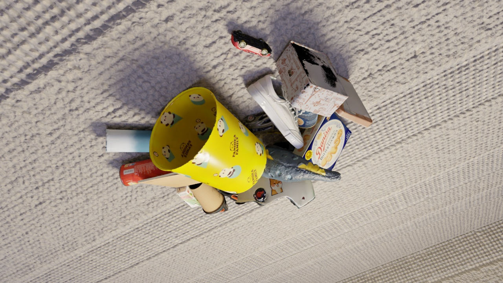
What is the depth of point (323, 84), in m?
0.893
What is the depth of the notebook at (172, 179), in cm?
112.3
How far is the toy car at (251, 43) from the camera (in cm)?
85.9
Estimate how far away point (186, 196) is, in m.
1.266
